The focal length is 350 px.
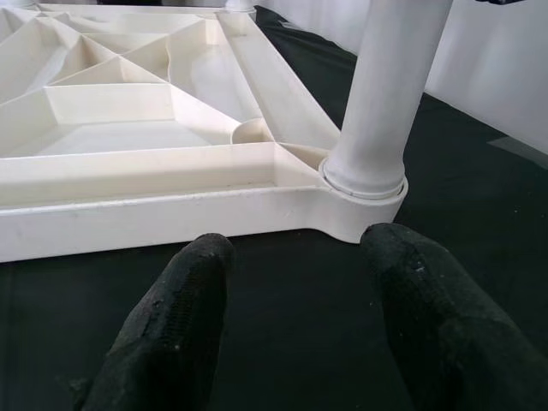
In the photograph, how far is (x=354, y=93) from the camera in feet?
0.564

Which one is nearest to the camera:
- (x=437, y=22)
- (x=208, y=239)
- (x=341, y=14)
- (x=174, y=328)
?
(x=174, y=328)

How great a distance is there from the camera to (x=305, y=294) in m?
0.187

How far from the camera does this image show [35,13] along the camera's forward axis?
44.5cm

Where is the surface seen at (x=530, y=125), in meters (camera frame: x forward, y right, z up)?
(0.374, 0.278, 0.085)

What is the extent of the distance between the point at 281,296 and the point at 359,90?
11.2 cm

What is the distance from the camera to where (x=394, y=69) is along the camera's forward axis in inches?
6.06

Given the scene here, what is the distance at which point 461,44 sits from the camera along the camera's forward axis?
42.3 centimetres

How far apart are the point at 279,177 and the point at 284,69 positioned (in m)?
0.201

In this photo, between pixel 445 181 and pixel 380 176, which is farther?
pixel 445 181

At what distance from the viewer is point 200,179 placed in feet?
0.737

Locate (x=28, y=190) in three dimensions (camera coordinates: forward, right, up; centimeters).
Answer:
(20.5, -14.5, 0.8)

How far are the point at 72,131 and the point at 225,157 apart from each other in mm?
140

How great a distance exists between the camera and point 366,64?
161mm

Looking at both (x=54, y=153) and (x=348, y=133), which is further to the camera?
(x=54, y=153)

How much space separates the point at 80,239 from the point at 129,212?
32 mm

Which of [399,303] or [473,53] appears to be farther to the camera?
[473,53]

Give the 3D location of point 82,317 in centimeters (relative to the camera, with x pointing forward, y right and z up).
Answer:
(16.8, -9.3, -5.5)

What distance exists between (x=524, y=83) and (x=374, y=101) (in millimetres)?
316

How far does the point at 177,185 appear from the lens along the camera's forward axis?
0.733 feet

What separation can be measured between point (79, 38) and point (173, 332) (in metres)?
0.408

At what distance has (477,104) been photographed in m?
0.421

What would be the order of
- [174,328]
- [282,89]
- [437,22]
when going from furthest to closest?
[282,89], [437,22], [174,328]
